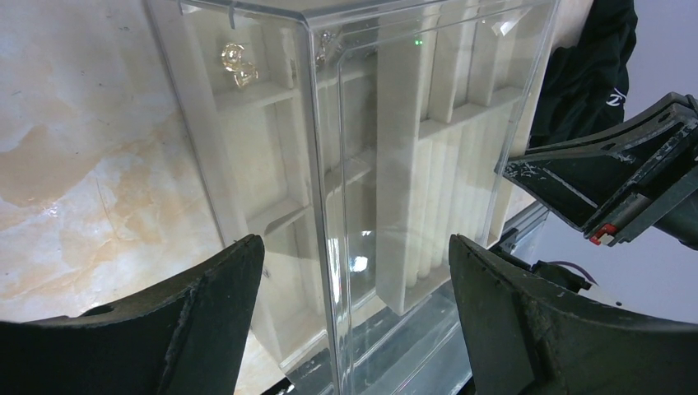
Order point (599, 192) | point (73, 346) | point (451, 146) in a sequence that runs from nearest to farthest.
1. point (73, 346)
2. point (451, 146)
3. point (599, 192)

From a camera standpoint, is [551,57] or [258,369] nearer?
[258,369]

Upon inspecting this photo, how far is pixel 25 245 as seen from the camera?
0.144 m

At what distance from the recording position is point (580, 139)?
0.272 m

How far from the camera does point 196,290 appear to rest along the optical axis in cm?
8.8

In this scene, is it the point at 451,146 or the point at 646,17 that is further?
the point at 646,17

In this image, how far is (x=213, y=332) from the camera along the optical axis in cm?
9.7

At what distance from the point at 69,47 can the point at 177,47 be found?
3.8cm

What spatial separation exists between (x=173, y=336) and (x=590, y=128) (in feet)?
2.004

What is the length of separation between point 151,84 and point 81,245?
0.260 ft

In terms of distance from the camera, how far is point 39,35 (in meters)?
0.121

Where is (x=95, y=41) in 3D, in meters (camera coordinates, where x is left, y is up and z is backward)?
(0.097, 0.058, -0.132)

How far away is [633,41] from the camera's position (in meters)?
0.483

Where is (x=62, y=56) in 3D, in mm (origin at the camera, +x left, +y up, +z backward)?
(106, 51, -127)

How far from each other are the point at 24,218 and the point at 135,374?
0.396 feet

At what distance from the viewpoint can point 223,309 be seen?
104 millimetres

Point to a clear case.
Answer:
[329, 164]

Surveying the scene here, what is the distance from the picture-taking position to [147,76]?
0.487 feet

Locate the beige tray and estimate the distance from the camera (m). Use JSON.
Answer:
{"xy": [272, 156], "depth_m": 0.211}
